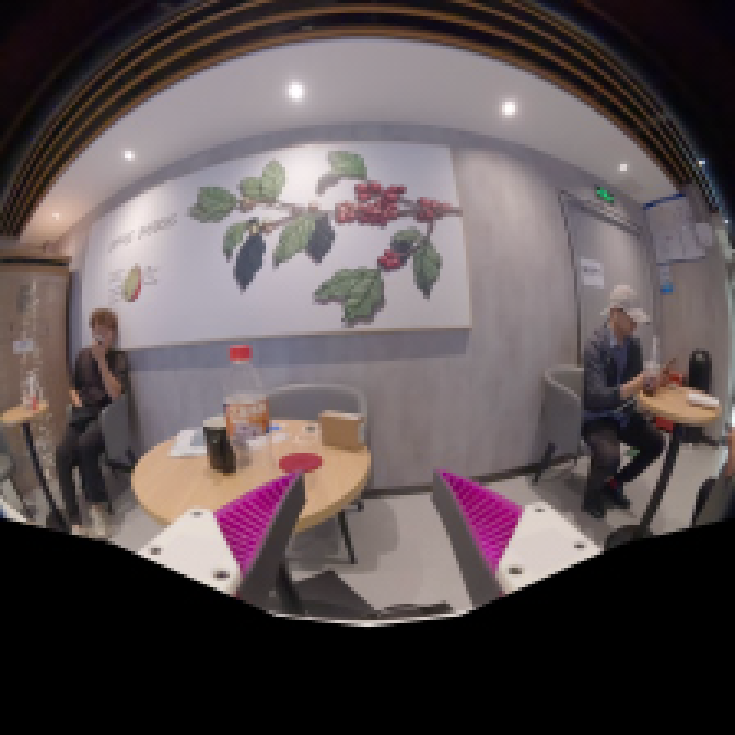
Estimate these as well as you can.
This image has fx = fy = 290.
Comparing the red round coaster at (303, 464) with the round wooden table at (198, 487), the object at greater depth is the red round coaster.
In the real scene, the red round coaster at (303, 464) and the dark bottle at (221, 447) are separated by 0.16 m, point to point.
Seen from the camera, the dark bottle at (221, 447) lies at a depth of 0.48 m.
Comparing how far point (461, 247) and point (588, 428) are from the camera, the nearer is point (588, 428).
